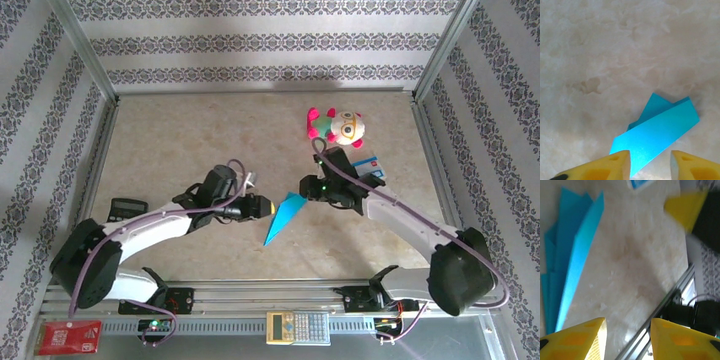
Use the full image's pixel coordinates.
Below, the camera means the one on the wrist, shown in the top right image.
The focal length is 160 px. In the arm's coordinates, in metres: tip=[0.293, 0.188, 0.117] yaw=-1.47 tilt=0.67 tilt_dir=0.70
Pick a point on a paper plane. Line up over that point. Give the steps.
Paper plane: at (658, 129)
Going straight down, the gripper lands at: (684, 135)
Gap right in the image ≈ -0.025 m
Gap up in the image ≈ 0.008 m
Image right, in the arm's axes = (cos(yaw), sin(yaw)) = (cos(-1.47), sin(-1.47)) = (0.101, -0.995)
Image up, in the arm's axes = (-sin(yaw), cos(yaw)) = (0.995, 0.101)
Move = gap right × image right + gap up × image up = -0.025 × (0.101, -0.995) + 0.008 × (0.995, 0.101) = (0.005, 0.026) m
Goal = tip + move = (0.293, 0.188) + (0.005, 0.026) = (0.298, 0.214) m
Distance to move = √(0.005² + 0.026²) = 0.026 m
Lined up before the move (within 0.02 m)? 0.026 ≥ 0.02, so no
